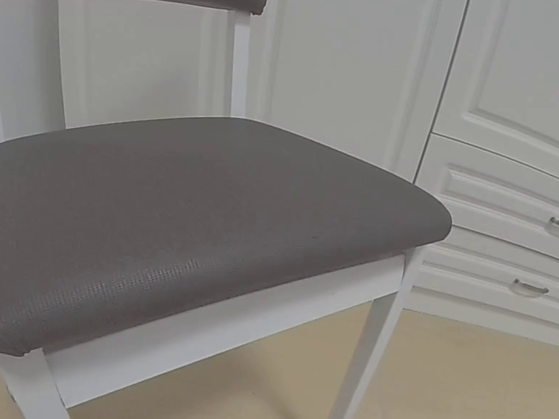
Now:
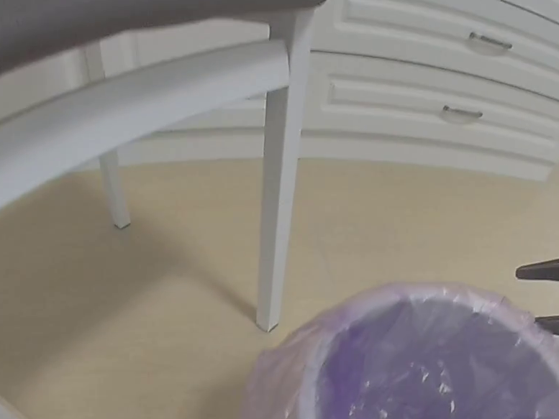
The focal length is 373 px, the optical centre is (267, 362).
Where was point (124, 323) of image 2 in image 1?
out of view
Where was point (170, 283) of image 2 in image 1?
[243, 399]
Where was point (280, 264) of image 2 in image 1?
[348, 418]
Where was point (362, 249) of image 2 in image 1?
[418, 404]
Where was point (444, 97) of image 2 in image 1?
[517, 271]
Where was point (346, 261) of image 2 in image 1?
[401, 414]
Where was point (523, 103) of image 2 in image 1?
out of view
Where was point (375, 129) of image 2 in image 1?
[449, 291]
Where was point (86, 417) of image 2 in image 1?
out of view
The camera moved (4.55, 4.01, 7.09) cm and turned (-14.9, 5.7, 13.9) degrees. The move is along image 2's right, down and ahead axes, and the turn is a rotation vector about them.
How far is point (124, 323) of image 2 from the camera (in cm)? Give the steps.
Same point in image 1: out of view, so can't triangulate
Depth ≈ 55.0 cm
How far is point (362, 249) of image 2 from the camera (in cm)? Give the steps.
Same point in image 1: (418, 404)
Lens distortion: too large to triangulate
Depth ≈ 66.9 cm
